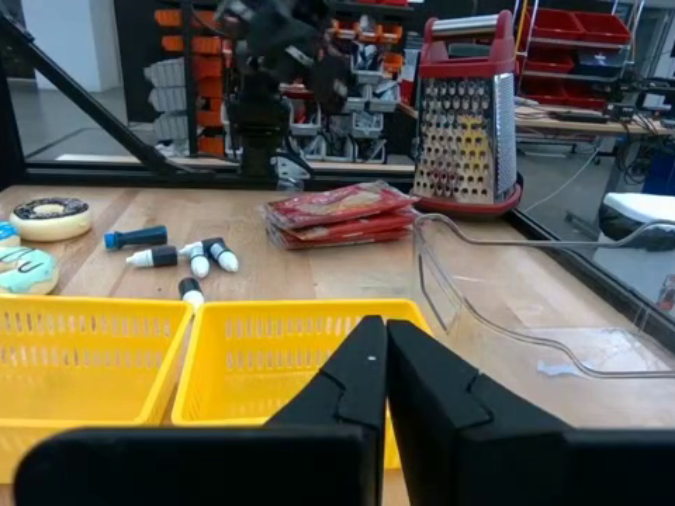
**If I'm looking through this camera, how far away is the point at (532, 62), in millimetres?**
4321 millimetres

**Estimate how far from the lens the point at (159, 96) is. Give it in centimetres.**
255.6 centimetres

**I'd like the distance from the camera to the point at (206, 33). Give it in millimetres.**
2275 millimetres

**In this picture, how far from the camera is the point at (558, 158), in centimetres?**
427.9 centimetres

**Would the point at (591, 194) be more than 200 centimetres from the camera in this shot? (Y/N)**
Y

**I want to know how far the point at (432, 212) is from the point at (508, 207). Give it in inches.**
4.1 inches

